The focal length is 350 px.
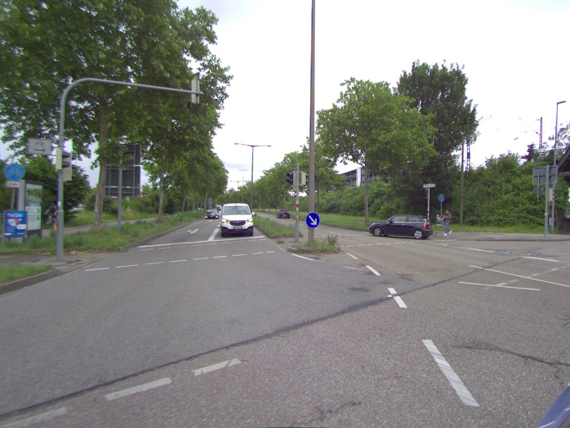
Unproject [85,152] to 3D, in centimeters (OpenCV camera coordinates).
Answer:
(-1107, -327, 1998)

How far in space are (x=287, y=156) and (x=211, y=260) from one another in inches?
2150

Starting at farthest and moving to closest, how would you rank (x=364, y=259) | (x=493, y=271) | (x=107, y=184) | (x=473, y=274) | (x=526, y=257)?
(x=107, y=184) > (x=526, y=257) > (x=364, y=259) > (x=493, y=271) > (x=473, y=274)

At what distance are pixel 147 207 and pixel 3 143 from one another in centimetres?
4385

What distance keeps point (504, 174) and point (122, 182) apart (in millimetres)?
35401

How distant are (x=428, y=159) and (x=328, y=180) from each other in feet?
64.0

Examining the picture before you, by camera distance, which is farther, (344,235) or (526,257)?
(344,235)

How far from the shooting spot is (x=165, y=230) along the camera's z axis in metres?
23.2

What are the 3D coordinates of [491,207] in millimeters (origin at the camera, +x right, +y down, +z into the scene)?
(18924, -605, 31750)

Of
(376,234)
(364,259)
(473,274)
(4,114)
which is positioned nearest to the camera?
(473,274)

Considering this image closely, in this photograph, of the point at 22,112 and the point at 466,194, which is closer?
the point at 22,112

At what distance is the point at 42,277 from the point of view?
7810 millimetres

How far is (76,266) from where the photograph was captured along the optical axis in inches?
379

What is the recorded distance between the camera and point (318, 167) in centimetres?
4740

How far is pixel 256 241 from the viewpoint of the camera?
1653 cm

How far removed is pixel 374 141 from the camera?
28882mm

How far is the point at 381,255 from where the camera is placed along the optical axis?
39.8 feet

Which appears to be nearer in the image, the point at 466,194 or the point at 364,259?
the point at 364,259

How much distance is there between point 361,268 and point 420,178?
29.9 m

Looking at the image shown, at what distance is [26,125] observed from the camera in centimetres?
1615

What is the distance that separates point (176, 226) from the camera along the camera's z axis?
2809 centimetres

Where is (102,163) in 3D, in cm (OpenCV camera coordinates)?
(-849, -225, 1667)

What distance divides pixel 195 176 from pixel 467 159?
33537 mm
